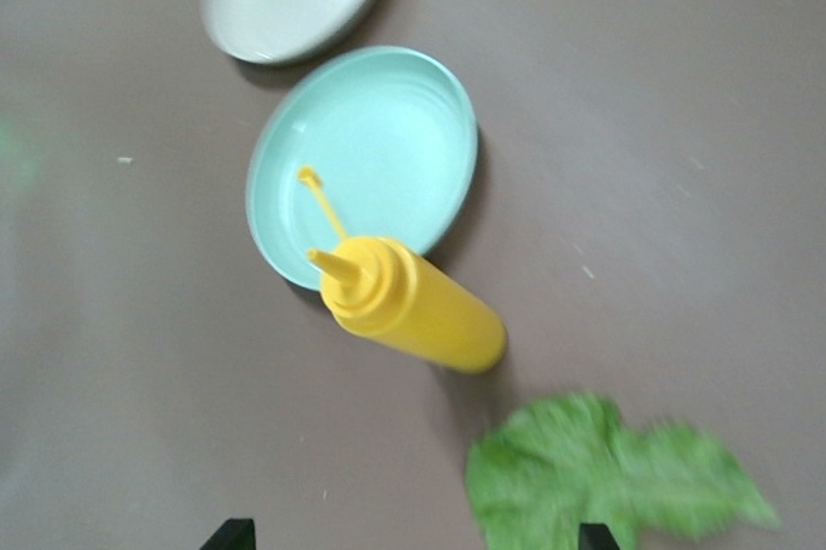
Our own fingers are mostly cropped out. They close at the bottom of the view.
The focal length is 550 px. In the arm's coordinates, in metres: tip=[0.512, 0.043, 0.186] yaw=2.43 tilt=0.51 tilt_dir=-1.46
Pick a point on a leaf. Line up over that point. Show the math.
Leaf: at (563, 466)
Going straight down, the gripper lands at: (554, 496)
Error right in the picture ≈ 0.007 m
Error up in the picture ≈ 0.018 m
Picture right, in the arm's axes = (cos(yaw), sin(yaw)) = (cos(2.43), sin(2.43)) = (-0.757, 0.653)
Picture up, in the arm's axes = (-sin(yaw), cos(yaw)) = (-0.653, -0.757)
Move = error right * picture right + error up * picture up = 0.007 * (-0.757, 0.653) + 0.018 * (-0.653, -0.757) = (-0.017, -0.009) m
Goal = tip + move = (0.512, 0.043) + (-0.017, -0.009) = (0.495, 0.034) m
Length of the move = sqrt((-0.017)^2 + (-0.009)^2) = 0.019 m
Already lined up (within 0.02 m)? 0.019 < 0.02, so yes
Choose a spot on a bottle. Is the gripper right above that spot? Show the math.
Bottle: at (387, 296)
Going straight down, the gripper lands at: (554, 496)
Error right in the picture ≈ -0.038 m
Error up in the picture ≈ 0.091 m
Picture right, in the arm's axes = (cos(yaw), sin(yaw)) = (cos(2.43), sin(2.43)) = (-0.757, 0.653)
Picture up, in the arm's axes = (-sin(yaw), cos(yaw)) = (-0.653, -0.757)
Move = error right * picture right + error up * picture up = -0.038 * (-0.757, 0.653) + 0.091 * (-0.653, -0.757) = (-0.031, -0.094) m
Goal = tip + move = (0.512, 0.043) + (-0.031, -0.094) = (0.481, -0.051) m
Length of the move = sqrt((-0.031)^2 + (-0.094)^2) = 0.099 m
Lined up (within 0.02 m)? 0.099 >= 0.02, so no
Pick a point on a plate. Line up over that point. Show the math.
Plate: at (380, 120)
Going straight down, the gripper lands at: (554, 496)
Error right in the picture ≈ -0.127 m
Error up in the picture ≈ 0.289 m
Picture right, in the arm's axes = (cos(yaw), sin(yaw)) = (cos(2.43), sin(2.43)) = (-0.757, 0.653)
Picture up, in the arm's axes = (-sin(yaw), cos(yaw)) = (-0.653, -0.757)
Move = error right * picture right + error up * picture up = -0.127 * (-0.757, 0.653) + 0.289 * (-0.653, -0.757) = (-0.093, -0.302) m
Goal = tip + move = (0.512, 0.043) + (-0.093, -0.302) = (0.419, -0.259) m
Length of the move = sqrt((-0.093)^2 + (-0.302)^2) = 0.316 m
Already lined up (within 0.02 m)? 0.316 >= 0.02, so no
